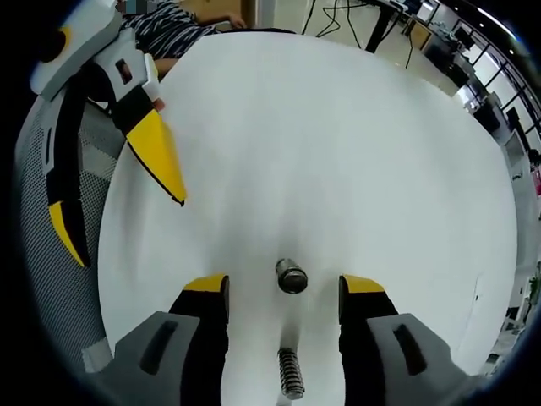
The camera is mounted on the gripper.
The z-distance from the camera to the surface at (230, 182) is 155 mm.
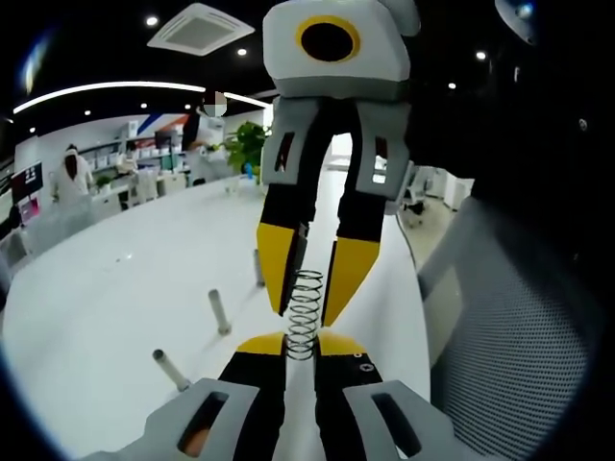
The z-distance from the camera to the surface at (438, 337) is 208 mm.
